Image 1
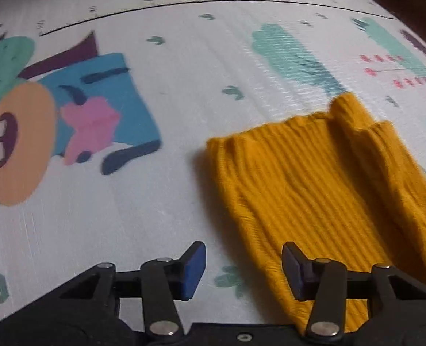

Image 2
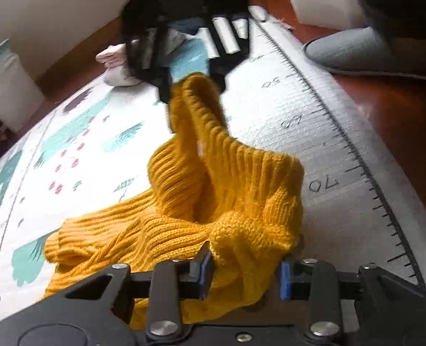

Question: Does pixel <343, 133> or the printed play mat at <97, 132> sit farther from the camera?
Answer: the printed play mat at <97, 132>

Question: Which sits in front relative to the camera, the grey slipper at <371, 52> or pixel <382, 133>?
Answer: pixel <382, 133>

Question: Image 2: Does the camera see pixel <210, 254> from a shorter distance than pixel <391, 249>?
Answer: yep

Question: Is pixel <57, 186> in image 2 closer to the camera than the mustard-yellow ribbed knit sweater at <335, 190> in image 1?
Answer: nope

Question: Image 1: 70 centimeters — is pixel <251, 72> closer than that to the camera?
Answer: yep

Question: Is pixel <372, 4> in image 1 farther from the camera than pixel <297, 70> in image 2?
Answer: yep

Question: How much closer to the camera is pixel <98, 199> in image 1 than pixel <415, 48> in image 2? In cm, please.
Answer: 4.7 centimeters

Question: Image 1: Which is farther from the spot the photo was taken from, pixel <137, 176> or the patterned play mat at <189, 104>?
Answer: the patterned play mat at <189, 104>

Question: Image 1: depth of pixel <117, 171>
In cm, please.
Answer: 22.2 centimeters

